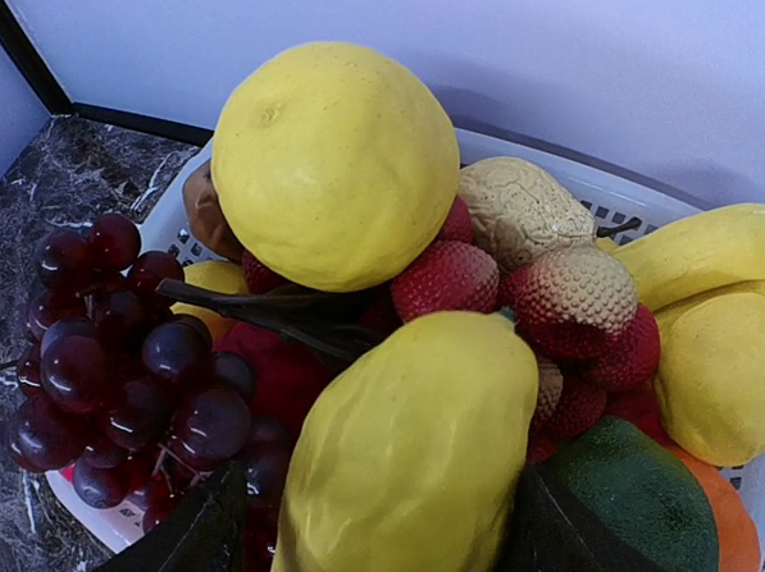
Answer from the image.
(1) Would the basket at column 604, row 186 remain out ahead of the end effector after it moves 0.07 meters forward? Return a boolean.
Solution: True
(2) how much sideways and how much vertical for the gripper to target the yellow fruit at column 406, row 457
Solution: Right by 0.005 meters, up by 0.018 meters.
(3) in gripper-cam coordinates, is the basket at column 604, row 186 an up move or a down move?
Solution: Up.
(4) What is the depth value of the yellow fruit at column 406, row 457?
Solution: 0.081 meters.
